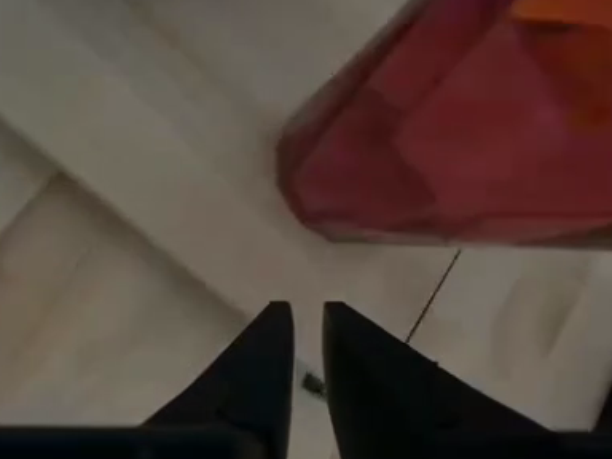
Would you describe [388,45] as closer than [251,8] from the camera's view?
Yes

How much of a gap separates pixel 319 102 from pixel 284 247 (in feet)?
0.202

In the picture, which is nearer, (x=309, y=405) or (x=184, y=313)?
(x=184, y=313)

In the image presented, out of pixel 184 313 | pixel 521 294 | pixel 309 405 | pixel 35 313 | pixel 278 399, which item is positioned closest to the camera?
pixel 278 399

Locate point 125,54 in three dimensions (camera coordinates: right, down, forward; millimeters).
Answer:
(-70, -67, 193)

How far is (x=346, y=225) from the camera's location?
0.195 m

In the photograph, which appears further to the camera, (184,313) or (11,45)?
(184,313)

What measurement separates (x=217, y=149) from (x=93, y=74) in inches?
2.14

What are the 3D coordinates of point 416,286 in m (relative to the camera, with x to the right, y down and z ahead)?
(0.051, 0.027, 0.246)

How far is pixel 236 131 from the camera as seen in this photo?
0.212m

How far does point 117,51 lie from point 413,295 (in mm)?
165

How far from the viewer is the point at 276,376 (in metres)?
0.071

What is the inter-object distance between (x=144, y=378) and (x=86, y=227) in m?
0.073

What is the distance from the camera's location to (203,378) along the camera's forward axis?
2.73 inches

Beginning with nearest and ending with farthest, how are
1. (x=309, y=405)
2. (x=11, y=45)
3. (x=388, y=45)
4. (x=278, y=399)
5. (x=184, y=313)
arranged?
(x=278, y=399) → (x=388, y=45) → (x=11, y=45) → (x=184, y=313) → (x=309, y=405)

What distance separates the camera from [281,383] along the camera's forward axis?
2.98 inches

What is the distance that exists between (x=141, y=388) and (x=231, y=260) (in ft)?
0.254

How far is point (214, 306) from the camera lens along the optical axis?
0.804 ft

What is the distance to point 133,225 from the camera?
0.626 ft

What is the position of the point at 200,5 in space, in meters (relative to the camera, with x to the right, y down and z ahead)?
(-0.044, -0.092, 0.210)

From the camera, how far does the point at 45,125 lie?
0.583 ft

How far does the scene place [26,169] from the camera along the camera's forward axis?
0.212 metres

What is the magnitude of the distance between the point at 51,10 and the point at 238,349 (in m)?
0.166
